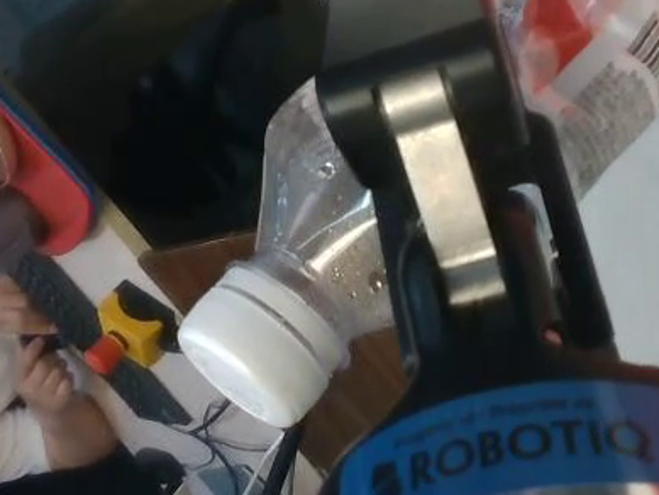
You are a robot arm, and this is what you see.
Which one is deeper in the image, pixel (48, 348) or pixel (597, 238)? pixel (48, 348)
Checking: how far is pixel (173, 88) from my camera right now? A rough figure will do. 7 ft
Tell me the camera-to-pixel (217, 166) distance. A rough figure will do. 7 ft
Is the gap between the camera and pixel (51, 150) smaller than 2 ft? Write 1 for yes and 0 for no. 0
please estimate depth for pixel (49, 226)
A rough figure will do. 4 ft
